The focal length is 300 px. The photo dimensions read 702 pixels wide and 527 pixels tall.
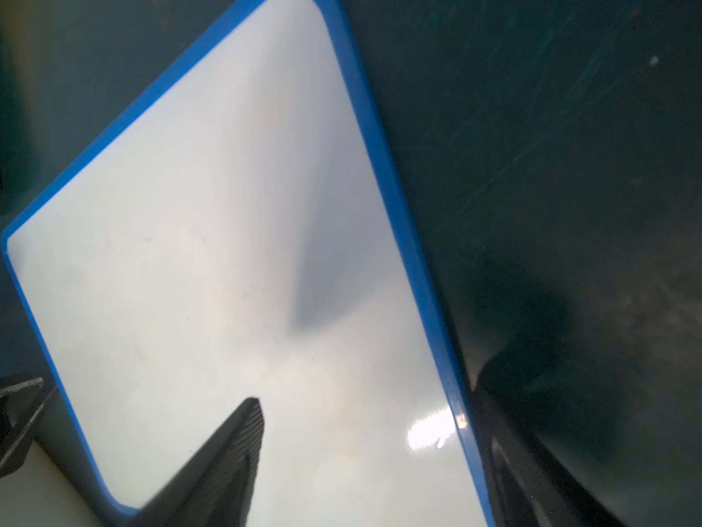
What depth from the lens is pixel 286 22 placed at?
0.277 ft

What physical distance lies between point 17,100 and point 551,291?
0.797 feet

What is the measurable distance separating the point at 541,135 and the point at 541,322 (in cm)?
4.4

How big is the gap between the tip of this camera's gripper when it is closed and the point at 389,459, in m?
0.026

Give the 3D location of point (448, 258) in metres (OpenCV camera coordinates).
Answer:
(0.028, -0.002, 0.083)

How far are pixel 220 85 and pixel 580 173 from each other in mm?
108

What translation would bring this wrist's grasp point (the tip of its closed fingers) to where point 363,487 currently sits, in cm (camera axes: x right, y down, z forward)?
(0.1, 3.5, 2.2)

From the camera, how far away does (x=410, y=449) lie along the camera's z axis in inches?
4.15

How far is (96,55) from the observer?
118 millimetres

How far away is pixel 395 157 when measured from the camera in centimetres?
8.2

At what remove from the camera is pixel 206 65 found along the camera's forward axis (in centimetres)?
9.8

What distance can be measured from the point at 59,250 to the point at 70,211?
0.028 m

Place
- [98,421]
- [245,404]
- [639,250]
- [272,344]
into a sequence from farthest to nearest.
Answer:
[98,421] > [272,344] > [245,404] > [639,250]

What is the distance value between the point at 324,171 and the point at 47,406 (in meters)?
0.285

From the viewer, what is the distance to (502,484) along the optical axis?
0.272 feet

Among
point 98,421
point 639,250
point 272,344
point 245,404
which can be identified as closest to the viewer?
point 639,250

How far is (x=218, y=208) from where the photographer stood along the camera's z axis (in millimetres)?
112

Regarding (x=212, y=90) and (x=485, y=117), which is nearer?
(x=485, y=117)

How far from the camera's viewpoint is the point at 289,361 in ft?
0.389

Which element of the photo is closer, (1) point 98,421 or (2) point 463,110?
(2) point 463,110

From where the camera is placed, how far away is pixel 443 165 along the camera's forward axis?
0.254 ft

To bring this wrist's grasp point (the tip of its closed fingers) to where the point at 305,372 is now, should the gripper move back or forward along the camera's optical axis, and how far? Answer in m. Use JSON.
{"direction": "forward", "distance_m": 0.020}

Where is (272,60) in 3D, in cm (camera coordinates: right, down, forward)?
(-2.4, -5.8, 8.9)

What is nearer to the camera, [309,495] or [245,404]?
[245,404]

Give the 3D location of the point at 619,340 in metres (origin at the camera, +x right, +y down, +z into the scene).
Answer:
(0.066, 0.017, 0.071)

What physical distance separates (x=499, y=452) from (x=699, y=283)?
0.059 m

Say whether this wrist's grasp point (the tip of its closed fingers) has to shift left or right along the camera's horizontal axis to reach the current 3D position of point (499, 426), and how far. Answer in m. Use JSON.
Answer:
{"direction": "right", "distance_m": 0.037}
